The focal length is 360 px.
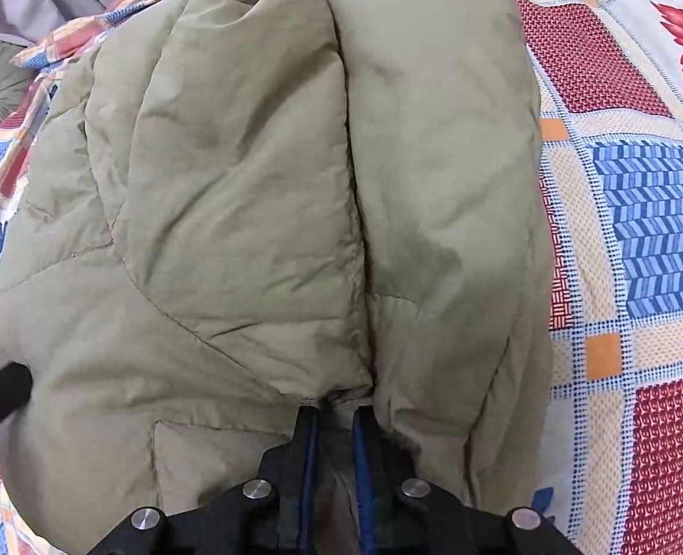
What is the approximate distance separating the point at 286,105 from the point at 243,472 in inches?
4.34

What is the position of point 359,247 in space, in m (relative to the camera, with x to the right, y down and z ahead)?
(0.005, -0.008, 0.101)

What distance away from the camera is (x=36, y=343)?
114 millimetres

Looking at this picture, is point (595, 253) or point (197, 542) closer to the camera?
point (197, 542)

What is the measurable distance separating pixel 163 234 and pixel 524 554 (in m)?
0.125

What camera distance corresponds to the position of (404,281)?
0.096m

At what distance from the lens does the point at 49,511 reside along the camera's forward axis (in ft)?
0.309

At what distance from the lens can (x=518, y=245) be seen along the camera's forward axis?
0.088 m

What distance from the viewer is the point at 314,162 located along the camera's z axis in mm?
102

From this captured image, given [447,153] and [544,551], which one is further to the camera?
[447,153]

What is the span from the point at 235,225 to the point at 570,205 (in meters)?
0.155

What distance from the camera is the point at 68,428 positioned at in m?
0.101

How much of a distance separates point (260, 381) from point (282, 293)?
28mm

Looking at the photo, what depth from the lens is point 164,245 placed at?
10.5 cm

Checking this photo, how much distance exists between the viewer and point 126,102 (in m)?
0.141

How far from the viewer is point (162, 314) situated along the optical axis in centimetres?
10.8

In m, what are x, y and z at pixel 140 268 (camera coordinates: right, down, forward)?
(-0.066, -0.005, 0.108)

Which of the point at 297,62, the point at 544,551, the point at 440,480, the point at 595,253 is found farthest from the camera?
the point at 595,253

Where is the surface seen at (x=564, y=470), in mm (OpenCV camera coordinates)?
(92, 74, 112)

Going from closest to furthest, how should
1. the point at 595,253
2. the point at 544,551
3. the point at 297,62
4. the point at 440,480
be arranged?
the point at 544,551, the point at 440,480, the point at 297,62, the point at 595,253

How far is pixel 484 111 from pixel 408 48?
0.098 feet

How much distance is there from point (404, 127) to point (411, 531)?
3.87 inches

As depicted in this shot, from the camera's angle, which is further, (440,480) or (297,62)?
(297,62)
